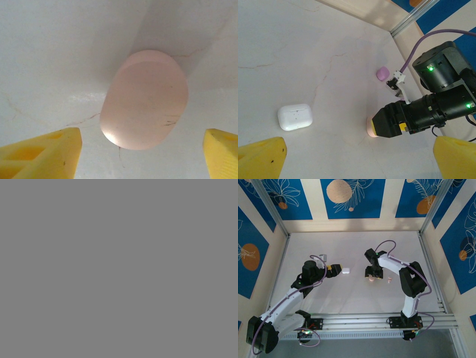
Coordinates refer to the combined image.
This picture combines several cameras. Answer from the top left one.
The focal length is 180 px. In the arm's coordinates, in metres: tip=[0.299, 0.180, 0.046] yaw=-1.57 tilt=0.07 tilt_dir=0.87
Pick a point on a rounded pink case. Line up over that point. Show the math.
Rounded pink case: pixel (144, 100)
Spot straight below the gripper: (143, 129)
Gap right in the picture ≈ 0.001 m
Gap up in the picture ≈ 0.018 m
Picture right, in the arm's axes = (cos(yaw), sin(yaw)) = (cos(-1.57), sin(-1.57)) = (0.001, -1.000)
Picture up, in the arm's axes = (-sin(yaw), cos(yaw)) = (1.000, 0.001)
Move = gap right · picture right + gap up · picture up = 0.001 · (0.001, -1.000) + 0.018 · (1.000, 0.001) = (0.018, -0.001) m
Goal = tip + move = (0.299, 0.180) + (0.018, -0.001) = (0.317, 0.179) m
Distance to move = √(0.018² + (-0.001)²) = 0.018 m
Lined up before moving (within 0.02 m)? 0.018 < 0.02, so yes
